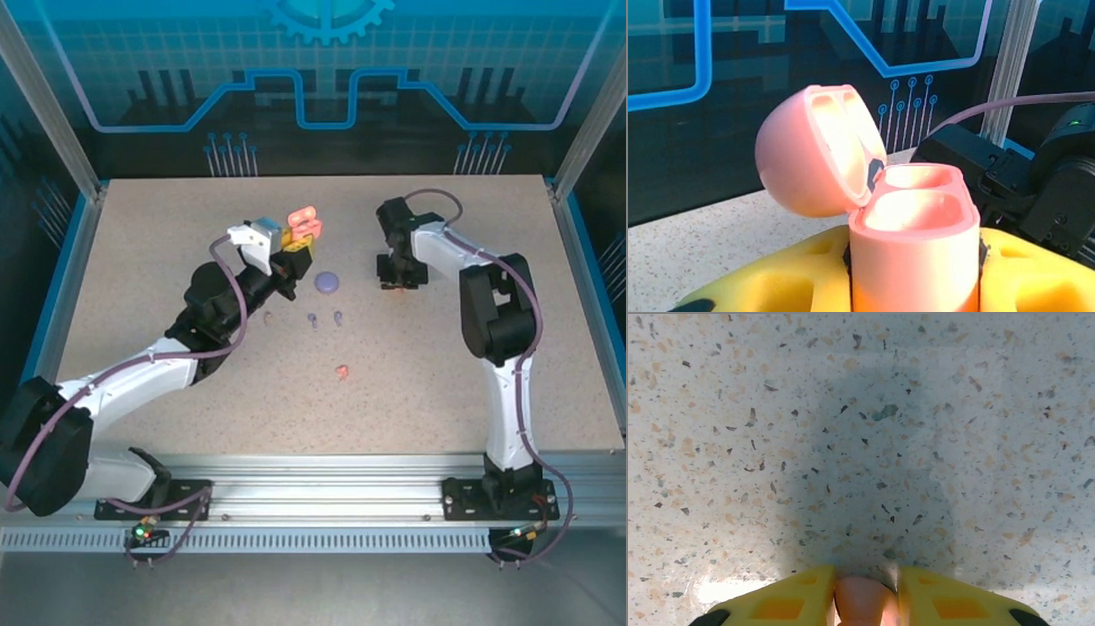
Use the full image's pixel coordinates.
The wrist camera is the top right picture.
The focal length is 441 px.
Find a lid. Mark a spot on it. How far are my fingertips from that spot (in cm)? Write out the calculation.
Where the fingertips would meet: pixel (917, 254), depth ≈ 9.3 cm
Lid: pixel (816, 163), depth ≈ 6.9 cm
Forward = object depth - fingertip depth = 6.9 - 9.3 = -2.4 cm
Right of the fingertips ≈ -1.6 cm
Down from the fingertips ≈ -2.3 cm
Distance = √(forward² + right² + down²) = √((-2.4)² + (-1.6)² + (-2.3)²) = 3.7 cm
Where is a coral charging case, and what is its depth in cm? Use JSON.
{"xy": [911, 264], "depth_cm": 6.1}
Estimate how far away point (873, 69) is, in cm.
65.4
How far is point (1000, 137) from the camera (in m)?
0.88
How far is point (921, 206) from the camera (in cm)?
7.8
